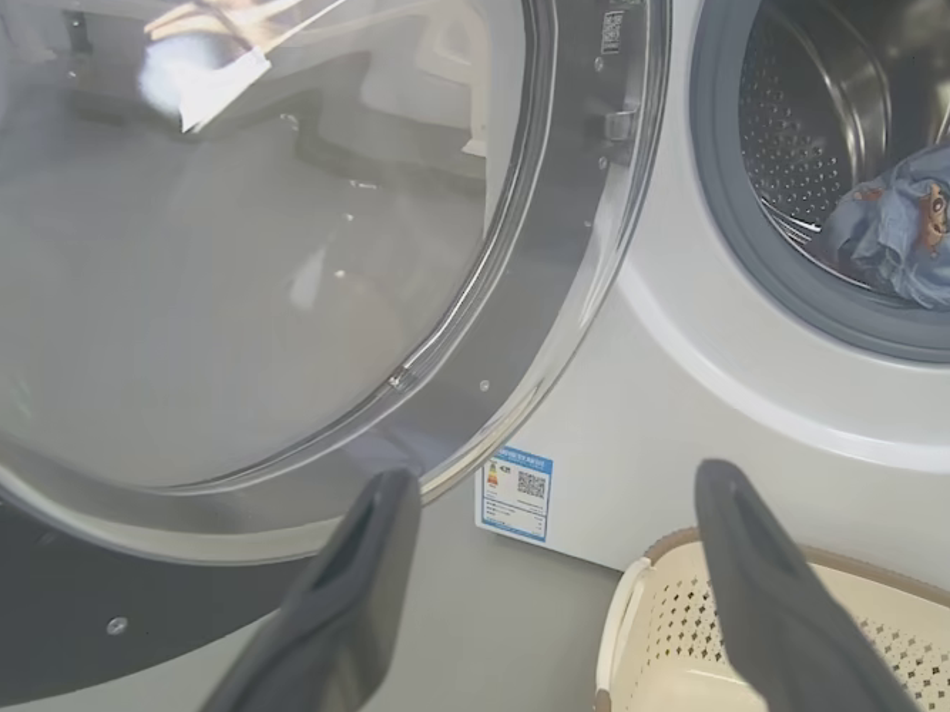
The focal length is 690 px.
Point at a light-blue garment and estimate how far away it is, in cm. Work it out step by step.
Location: (865, 244)
Edge pixels: (890, 289), (946, 144)
Span in the image = sqrt((946 - 890)^2 + (289 - 144)^2) = 155 px
Real span ≈ 10.7 cm
Distance = focal length * real span / span in the image = 690 * 10.7 / 155 = 47.6 cm
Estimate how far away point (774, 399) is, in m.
0.497
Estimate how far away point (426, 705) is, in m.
0.526
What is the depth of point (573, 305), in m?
0.292
